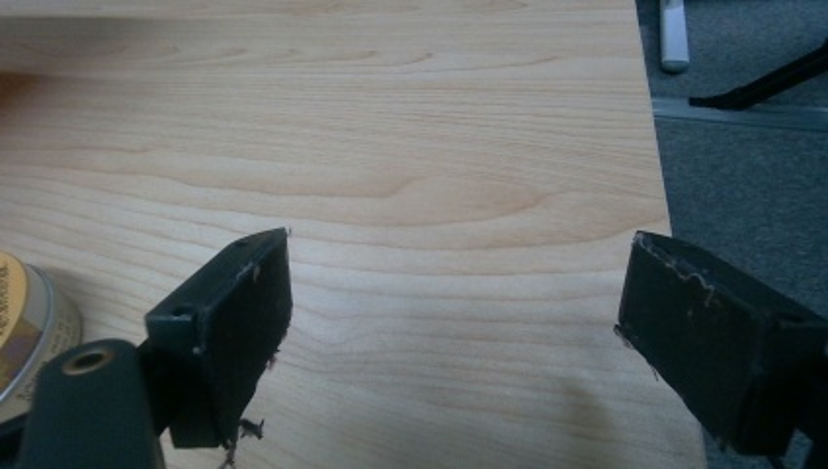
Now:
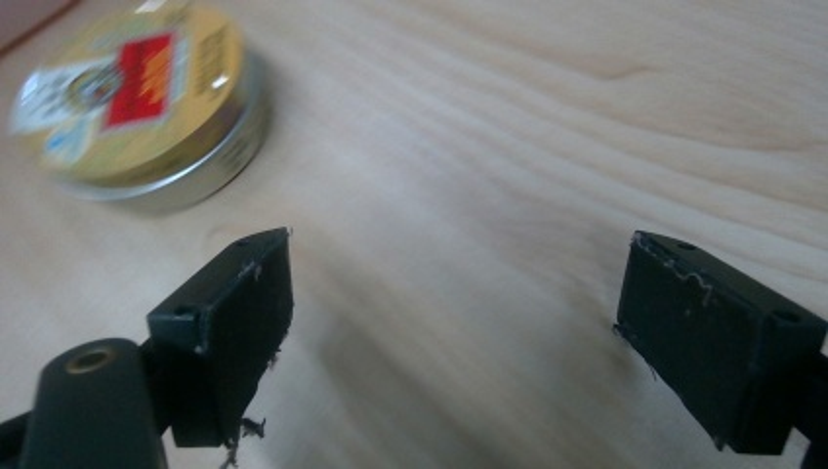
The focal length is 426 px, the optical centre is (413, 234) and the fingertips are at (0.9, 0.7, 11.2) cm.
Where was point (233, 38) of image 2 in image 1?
[17, 270]
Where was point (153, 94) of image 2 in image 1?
out of view
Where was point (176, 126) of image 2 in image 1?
out of view
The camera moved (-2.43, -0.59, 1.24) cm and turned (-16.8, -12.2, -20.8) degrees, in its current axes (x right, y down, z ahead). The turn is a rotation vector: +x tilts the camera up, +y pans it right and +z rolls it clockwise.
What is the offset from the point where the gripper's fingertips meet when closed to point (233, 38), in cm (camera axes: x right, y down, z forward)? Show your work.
Match in image 1: (17, 270)
Lens distortion: small
Without the rotation = (17, 270) rotated by (16.8, 12.2, 20.8) degrees = (174, 34)
Shift in x = 174 − 233 = -59 px
Pixels from centre = 174 − 413 = -239 px
Depth = (focal length × move right − pixels from centre × move ahead) / shift = (426 × (-2.43) − (-239) × 1.24) / (-59) = (-1035.18 − (-296.36)) / (-59) = -738.82 / (-59) = 12.5 cm
Right of the camera = (x − centre x) × depth / focal length = (233 − 413) × 12.5 / 426 = -5.3 cm
Down from the camera = (y − centre y) × depth / focal length = (38 − 234) × 12.5 / 426 = -5.8 cm
From the fingertips = (right, down, depth) − fingertips = (-5.3, -5.8, 12.5) − (0.9, 0.7, 11.2) = (-6.2, -6.5, 1.3) cm
Is that point where the fingertips would close? no
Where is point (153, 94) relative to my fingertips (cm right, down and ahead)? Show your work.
Match in image 1: out of view, so can't triangulate
Depth ≈ 12.2 cm
Right of the camera = (x − centre x) × depth / focal length = (153 − 413) × 12.2 / 426 = -7.4 cm
Down from the camera = (y − centre y) × depth / focal length = (94 − 234) × 12.2 / 426 = -4.0 cm
From the fingertips = (right, down, depth) − fingertips = (-7.4, -4.0, 12.2) − (0.9, 0.7, 11.2) = (-8.3, -4.7, 1.0) cm
Is that point where the fingertips would close? no
